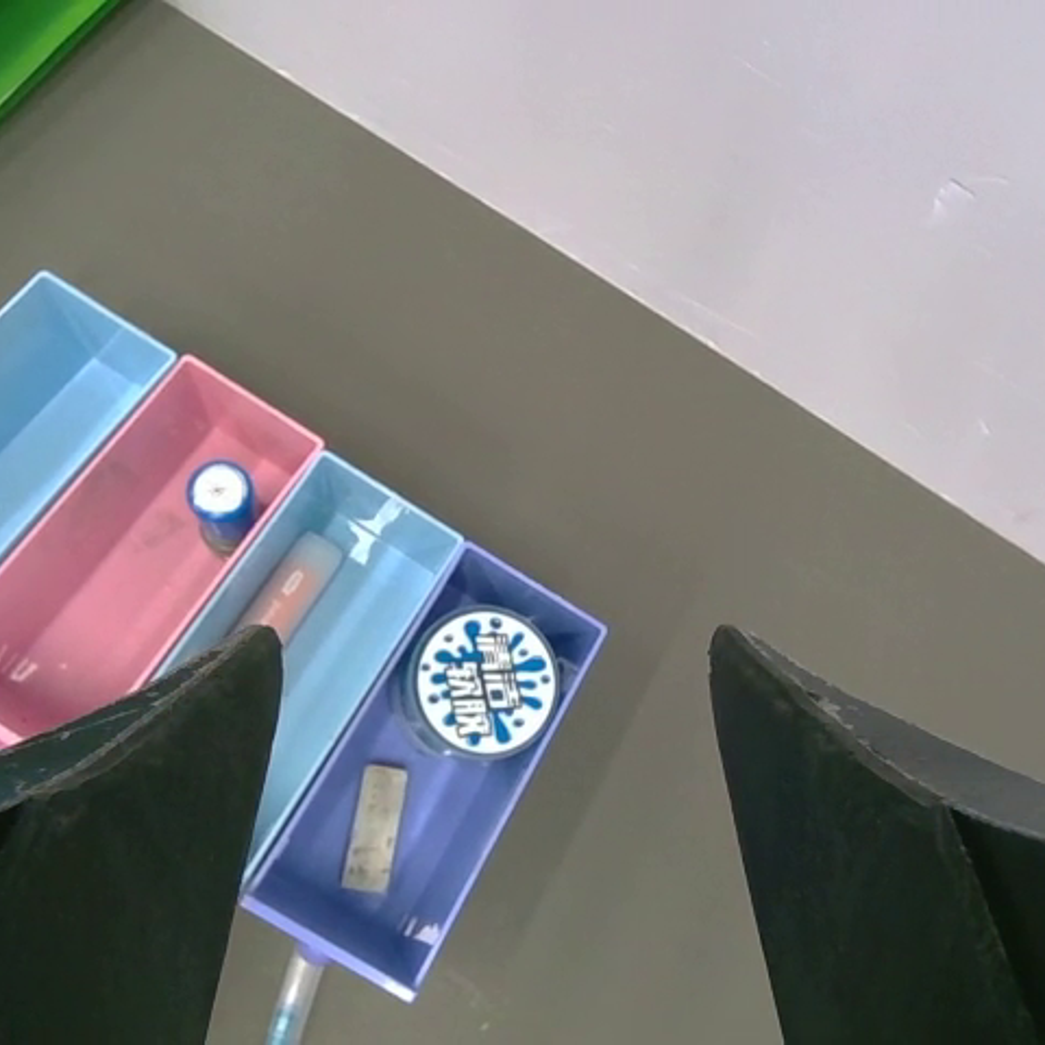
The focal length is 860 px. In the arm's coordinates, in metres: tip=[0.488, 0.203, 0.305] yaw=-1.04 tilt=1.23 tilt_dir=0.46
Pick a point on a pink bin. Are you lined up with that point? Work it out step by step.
Pink bin: pixel (72, 621)
Spot straight below the gripper: (382, 766)
Gap right in the image ~ -0.146 m
Gap up in the image ~ 0.063 m
Image right, in the arm's axes = (cos(yaw), sin(yaw)) = (cos(-1.04), sin(-1.04)) = (0.506, -0.862)
Image up, in the arm's axes = (-sin(yaw), cos(yaw)) = (0.862, 0.506)
Move = gap right * image right + gap up * image up = -0.146 * (0.506, -0.862) + 0.063 * (0.862, 0.506) = (-0.020, 0.158) m
New position = tip + move = (0.488, 0.203) + (-0.020, 0.158) = (0.468, 0.361) m
Length of the move = sqrt((-0.020)**2 + 0.158**2) = 0.159 m
Lined up (within 0.02 m)? 0.159 >= 0.02, so no
